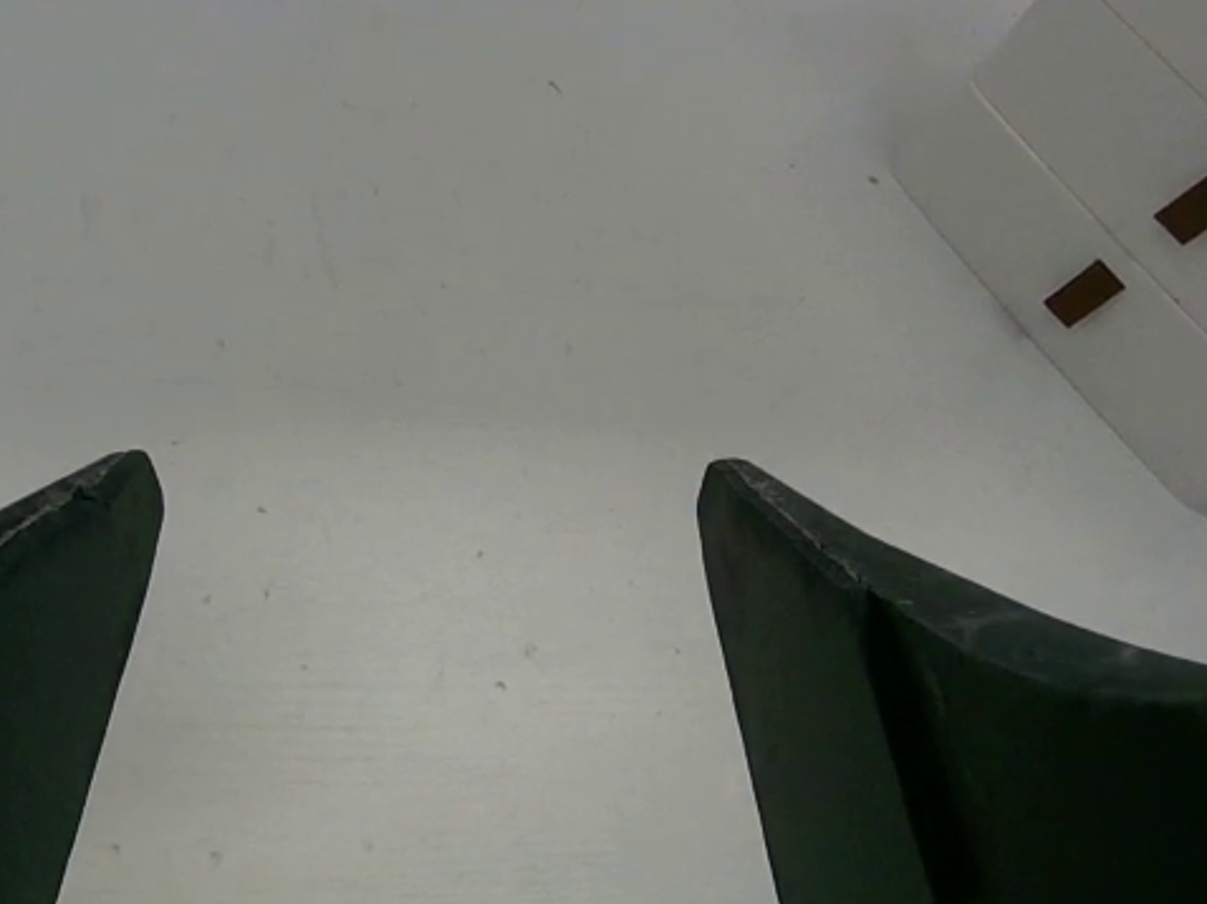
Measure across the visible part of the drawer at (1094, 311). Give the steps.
Actual size ≈ 6.9 cm
Endpoints: (1048, 355), (1140, 268)
Size in the image = √((1140 − 1048)² + (355 − 268)²) = 127 px
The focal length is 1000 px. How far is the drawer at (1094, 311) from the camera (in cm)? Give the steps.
Depth = focal length × actual size / size in the image = 1000 × 6.9 / 127 = 54.3 cm
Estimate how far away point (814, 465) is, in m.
0.491
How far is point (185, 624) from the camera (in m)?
0.386
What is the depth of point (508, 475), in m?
0.450
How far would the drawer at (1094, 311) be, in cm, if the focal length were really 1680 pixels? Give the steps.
Depth = focal length × actual size / size in the image = 1680 × 6.9 / 127 = 91.3 cm
